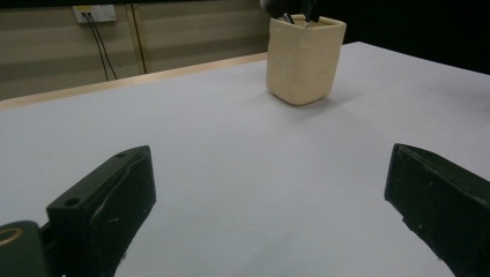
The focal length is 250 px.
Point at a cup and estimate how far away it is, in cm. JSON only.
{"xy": [303, 59], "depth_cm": 31.9}
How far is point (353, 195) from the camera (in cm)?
22.7
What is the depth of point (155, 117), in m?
0.330
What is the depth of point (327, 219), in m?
0.206
